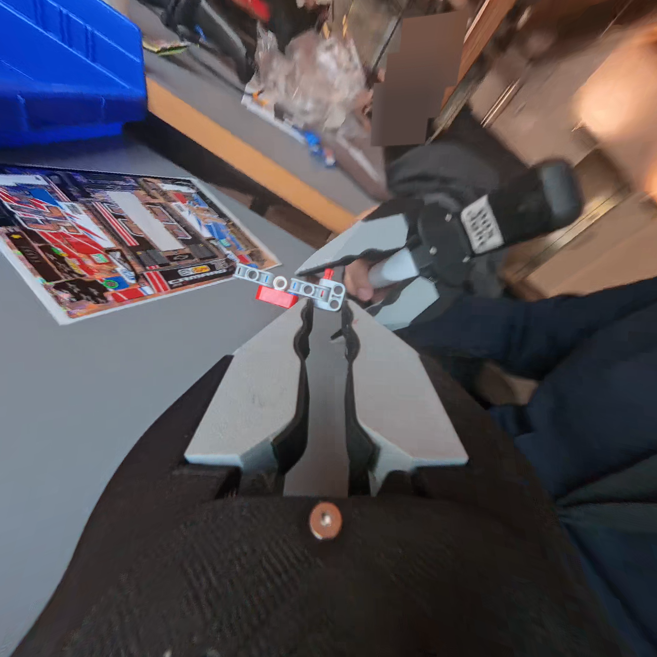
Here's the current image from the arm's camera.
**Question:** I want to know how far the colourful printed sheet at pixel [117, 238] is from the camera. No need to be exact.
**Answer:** 220 mm

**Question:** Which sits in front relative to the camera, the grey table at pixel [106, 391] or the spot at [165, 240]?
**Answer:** the grey table at pixel [106, 391]

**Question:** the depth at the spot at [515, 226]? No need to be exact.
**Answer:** 195 mm

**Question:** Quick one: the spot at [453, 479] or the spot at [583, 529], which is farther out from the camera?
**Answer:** the spot at [583, 529]

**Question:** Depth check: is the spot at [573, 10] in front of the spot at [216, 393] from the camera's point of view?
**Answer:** no

